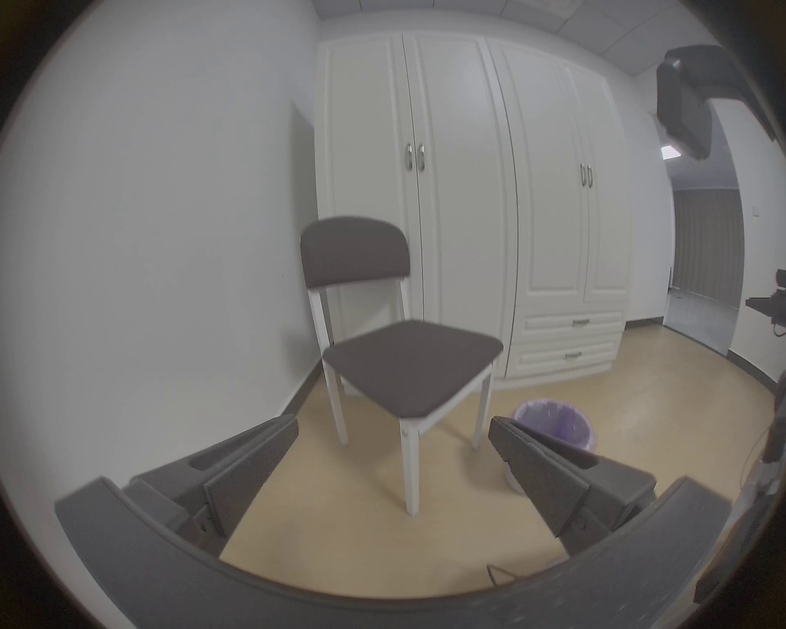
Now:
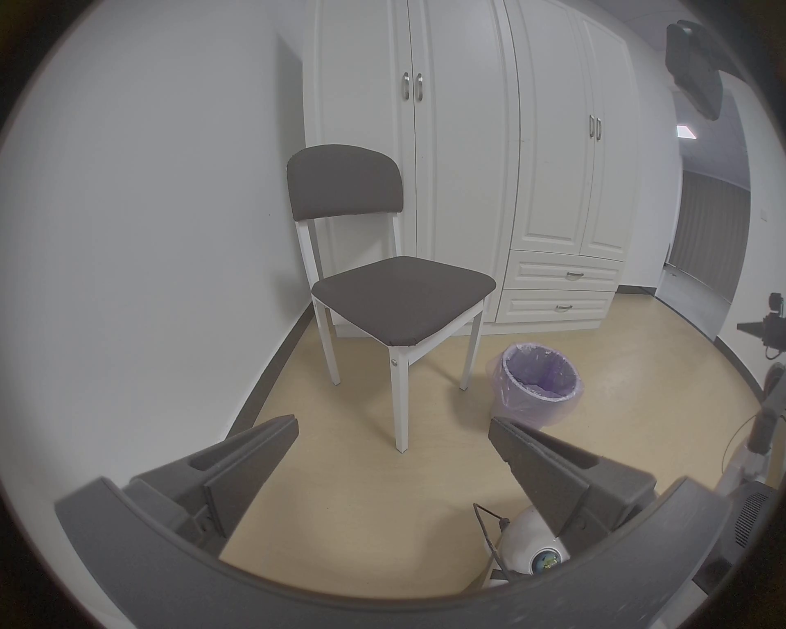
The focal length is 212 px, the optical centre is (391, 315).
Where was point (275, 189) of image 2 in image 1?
[289, 251]
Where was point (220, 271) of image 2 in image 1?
[235, 331]
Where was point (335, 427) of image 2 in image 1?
[343, 489]
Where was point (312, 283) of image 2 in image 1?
[323, 348]
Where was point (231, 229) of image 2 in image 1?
[247, 290]
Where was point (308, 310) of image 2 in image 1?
[317, 367]
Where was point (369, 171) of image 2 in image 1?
[377, 240]
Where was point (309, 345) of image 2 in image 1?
[317, 403]
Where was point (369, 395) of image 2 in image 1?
[379, 457]
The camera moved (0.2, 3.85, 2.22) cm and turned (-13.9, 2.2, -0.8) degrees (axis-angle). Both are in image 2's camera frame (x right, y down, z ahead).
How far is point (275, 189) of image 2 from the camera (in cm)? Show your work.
In image 1: (289, 251)
Lens distortion: too large to triangulate
Estimated depth ≈ 79.7 cm
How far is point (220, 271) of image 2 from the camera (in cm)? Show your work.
In image 1: (235, 331)
Lens distortion: too large to triangulate
Estimated depth ≈ 53.3 cm
